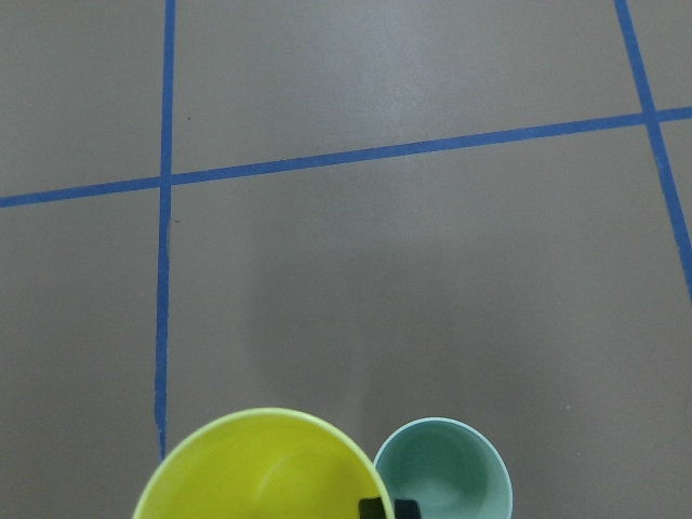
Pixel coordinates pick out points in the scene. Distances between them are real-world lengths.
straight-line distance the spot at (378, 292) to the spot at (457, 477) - 0.142 meters.
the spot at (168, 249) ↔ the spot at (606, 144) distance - 0.367 meters.
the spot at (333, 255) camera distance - 0.401 meters.
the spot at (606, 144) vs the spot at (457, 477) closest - The spot at (457, 477).
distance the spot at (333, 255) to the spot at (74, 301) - 0.221 meters.
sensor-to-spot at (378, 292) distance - 0.389 meters.
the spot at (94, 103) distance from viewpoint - 0.462 meters.
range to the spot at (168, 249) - 0.418 meters.
